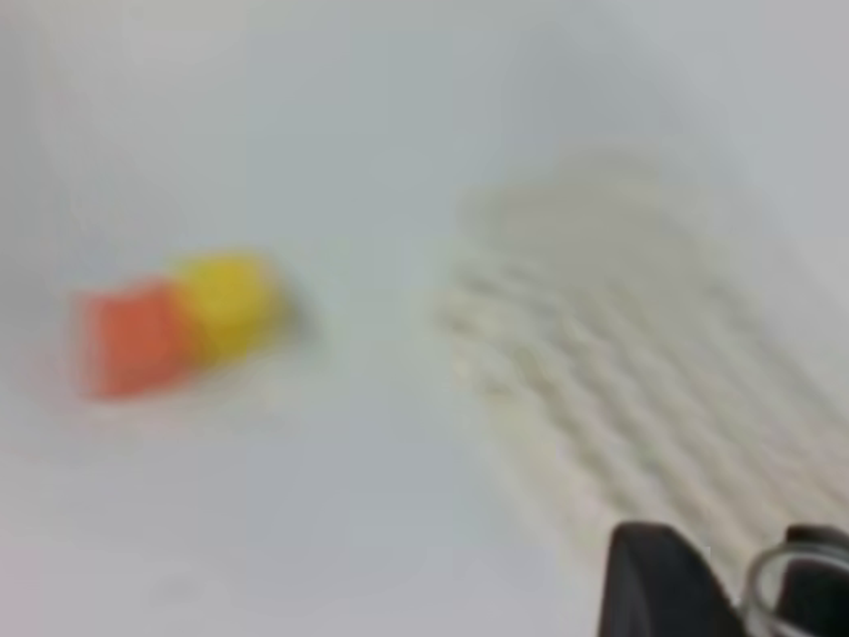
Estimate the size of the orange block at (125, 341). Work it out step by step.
True size: about 4.6 cm
Opposite edges: (81, 351), (191, 327)
Size in pixels = sqrt((191 - 81)^2 + (351 - 327)^2) = 113 px
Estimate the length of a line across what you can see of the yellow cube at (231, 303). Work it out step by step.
True size: about 4.5 cm
Opposite edges: (216, 257), (247, 351)
Size in pixels = sqrt((247 - 216)^2 + (351 - 257)^2) = 99 px
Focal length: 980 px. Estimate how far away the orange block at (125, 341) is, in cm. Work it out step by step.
Depth = focal length * true size / size in pixels = 980 * 4.6 / 113 = 39.9 cm
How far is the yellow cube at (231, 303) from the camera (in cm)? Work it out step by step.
Depth = focal length * true size / size in pixels = 980 * 4.5 / 99 = 44.5 cm
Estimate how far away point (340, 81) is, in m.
0.591
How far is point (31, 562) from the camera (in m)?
0.376
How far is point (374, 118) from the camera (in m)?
0.575
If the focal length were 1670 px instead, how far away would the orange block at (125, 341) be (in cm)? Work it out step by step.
Depth = focal length * true size / size in pixels = 1670 * 4.6 / 113 = 68.0 cm
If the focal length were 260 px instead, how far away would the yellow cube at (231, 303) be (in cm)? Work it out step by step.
Depth = focal length * true size / size in pixels = 260 * 4.5 / 99 = 11.8 cm
